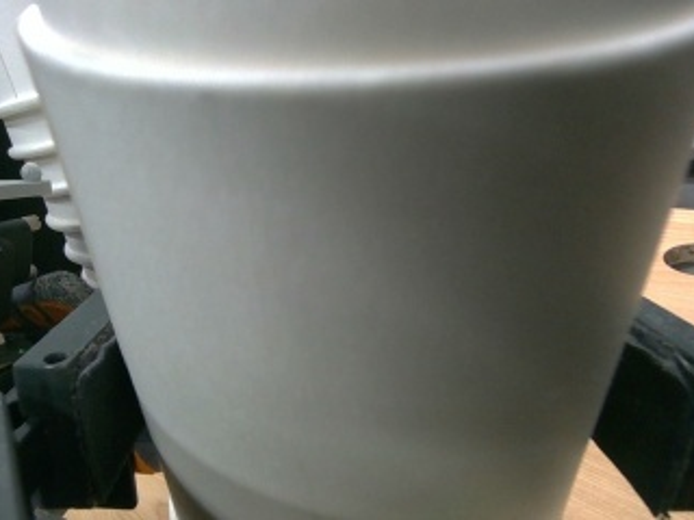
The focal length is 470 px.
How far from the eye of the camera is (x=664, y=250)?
0.399m

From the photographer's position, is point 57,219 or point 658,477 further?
point 57,219

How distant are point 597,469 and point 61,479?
26.1 centimetres

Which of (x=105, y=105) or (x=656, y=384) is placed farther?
(x=656, y=384)

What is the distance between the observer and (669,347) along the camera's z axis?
0.231ft

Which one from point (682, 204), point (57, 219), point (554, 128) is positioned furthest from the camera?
point (682, 204)

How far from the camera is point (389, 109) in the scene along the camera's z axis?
0.035 m

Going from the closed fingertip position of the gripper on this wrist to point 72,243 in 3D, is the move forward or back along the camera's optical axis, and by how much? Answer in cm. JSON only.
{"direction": "forward", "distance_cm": 5.9}

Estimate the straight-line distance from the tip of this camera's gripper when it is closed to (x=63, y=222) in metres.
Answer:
0.116

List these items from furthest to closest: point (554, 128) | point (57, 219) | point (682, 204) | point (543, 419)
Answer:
point (682, 204) > point (57, 219) > point (543, 419) > point (554, 128)

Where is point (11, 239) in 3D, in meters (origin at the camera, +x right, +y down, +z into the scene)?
(-0.108, -0.007, 0.144)

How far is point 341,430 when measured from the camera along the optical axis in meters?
0.052

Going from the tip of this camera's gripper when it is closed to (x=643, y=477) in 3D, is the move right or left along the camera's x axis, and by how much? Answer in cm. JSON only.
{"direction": "right", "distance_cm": 4.4}

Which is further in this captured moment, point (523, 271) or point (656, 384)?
point (656, 384)

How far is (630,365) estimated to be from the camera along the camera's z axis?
0.246 ft

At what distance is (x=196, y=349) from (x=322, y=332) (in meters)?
0.014

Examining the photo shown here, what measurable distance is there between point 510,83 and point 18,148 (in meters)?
0.172

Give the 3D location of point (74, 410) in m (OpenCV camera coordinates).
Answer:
(-0.036, 0.020, 0.060)

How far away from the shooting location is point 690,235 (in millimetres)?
409

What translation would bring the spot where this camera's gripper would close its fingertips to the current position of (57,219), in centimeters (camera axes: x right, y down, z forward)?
(-10.6, -2.1, 5.1)

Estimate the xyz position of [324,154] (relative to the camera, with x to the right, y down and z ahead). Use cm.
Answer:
(-0.2, -0.8, 3.7)

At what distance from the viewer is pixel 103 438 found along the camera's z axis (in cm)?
6.6

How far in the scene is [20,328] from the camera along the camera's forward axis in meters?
0.149

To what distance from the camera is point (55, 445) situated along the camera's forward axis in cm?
6.2

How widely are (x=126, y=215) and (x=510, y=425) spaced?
4.7 centimetres

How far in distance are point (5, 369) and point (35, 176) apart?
62 mm

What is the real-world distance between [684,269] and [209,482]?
41.6cm
